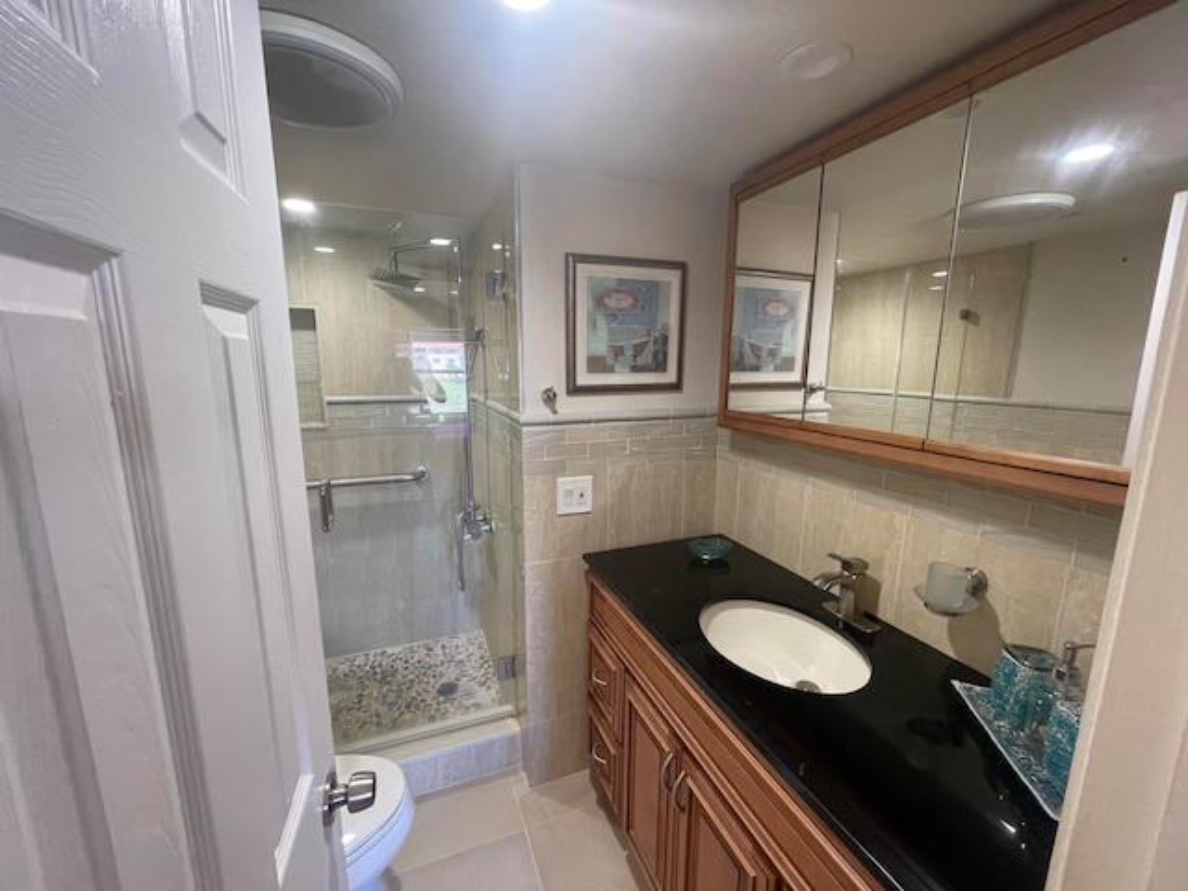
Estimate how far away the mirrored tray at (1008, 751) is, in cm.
79.7
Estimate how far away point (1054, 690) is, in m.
0.784
